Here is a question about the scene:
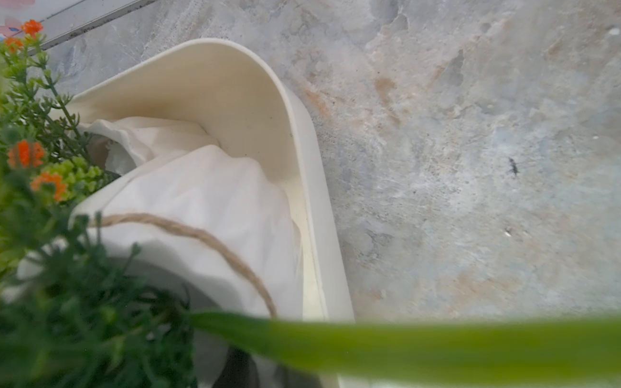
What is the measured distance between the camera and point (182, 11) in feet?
0.689

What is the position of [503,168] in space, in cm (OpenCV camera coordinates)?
(9.5, -1.3, 17.2)

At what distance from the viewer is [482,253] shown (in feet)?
0.586

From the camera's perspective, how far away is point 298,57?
0.190 m

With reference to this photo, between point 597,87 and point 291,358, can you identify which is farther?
point 597,87

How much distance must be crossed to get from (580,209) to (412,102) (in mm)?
89

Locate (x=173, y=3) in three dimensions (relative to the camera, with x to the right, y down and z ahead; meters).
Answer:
(-0.099, -0.128, 0.212)

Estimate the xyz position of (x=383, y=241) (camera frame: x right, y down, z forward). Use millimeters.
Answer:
(40, 24, 190)

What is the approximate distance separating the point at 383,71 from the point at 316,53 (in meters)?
0.040

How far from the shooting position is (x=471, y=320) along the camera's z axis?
18.3 centimetres

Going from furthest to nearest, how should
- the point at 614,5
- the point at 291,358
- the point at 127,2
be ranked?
the point at 127,2 > the point at 614,5 > the point at 291,358

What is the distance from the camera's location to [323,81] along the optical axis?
18.8 centimetres

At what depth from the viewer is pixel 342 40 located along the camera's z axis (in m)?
0.183

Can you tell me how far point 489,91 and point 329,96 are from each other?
8.1 cm

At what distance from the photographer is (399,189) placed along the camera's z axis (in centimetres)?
18.4

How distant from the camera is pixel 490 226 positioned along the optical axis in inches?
6.94

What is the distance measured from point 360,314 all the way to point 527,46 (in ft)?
0.511

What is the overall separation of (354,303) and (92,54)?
0.265 m

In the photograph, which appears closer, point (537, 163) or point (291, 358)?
point (291, 358)

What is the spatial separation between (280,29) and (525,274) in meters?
0.181

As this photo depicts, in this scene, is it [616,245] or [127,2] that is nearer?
[616,245]

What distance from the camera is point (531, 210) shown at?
17.1 centimetres

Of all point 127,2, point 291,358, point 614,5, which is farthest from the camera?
point 127,2
